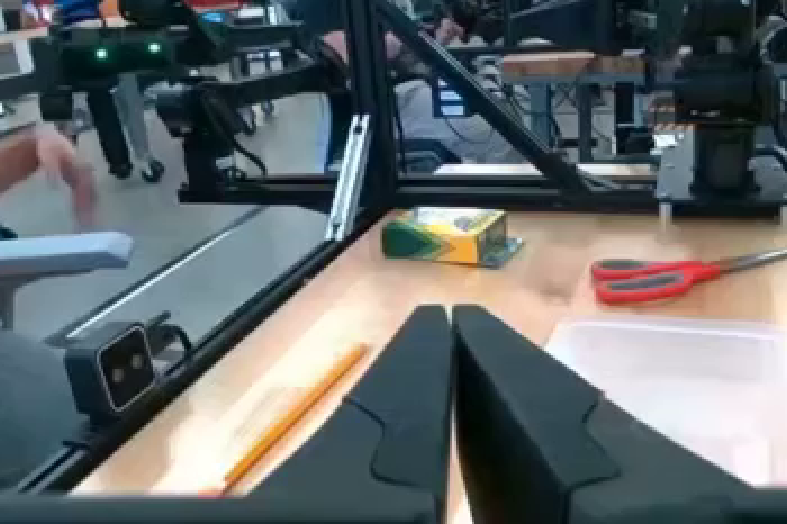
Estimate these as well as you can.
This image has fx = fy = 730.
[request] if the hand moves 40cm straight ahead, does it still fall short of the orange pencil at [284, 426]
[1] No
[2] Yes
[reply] 1
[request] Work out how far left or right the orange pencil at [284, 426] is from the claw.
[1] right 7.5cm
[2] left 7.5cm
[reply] 2
